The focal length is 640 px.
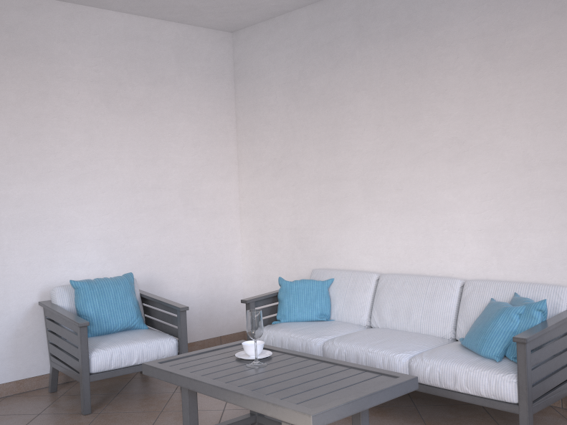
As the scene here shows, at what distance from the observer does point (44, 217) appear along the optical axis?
4668mm

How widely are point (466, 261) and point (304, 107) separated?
1894 millimetres

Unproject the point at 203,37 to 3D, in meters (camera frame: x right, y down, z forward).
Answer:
(-0.72, -1.58, 5.70)

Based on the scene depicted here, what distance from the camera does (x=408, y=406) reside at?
3979mm

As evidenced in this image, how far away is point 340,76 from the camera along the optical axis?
500 cm

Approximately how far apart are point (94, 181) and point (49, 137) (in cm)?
48

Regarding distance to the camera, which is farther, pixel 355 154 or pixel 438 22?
pixel 355 154

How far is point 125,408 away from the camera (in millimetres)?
4109

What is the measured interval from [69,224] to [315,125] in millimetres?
2097

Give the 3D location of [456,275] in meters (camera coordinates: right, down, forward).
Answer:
(1.17, 0.43, 4.33)

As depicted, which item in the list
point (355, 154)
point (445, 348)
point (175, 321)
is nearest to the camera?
point (445, 348)

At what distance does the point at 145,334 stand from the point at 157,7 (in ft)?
8.44

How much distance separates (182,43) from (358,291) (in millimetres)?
2662

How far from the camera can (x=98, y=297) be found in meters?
4.48

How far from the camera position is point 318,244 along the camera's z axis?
17.2ft

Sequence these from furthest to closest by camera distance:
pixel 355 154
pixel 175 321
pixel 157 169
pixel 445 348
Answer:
1. pixel 157 169
2. pixel 355 154
3. pixel 175 321
4. pixel 445 348

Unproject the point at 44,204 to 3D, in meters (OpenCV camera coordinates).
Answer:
(-1.78, -0.06, 4.67)

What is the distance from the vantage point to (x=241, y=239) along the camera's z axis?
5966 millimetres

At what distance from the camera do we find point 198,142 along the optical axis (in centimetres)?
565

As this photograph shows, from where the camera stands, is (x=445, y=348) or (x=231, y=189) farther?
(x=231, y=189)

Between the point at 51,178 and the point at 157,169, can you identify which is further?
the point at 157,169

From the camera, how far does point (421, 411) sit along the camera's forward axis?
3.89 meters

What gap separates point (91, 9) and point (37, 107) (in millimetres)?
926
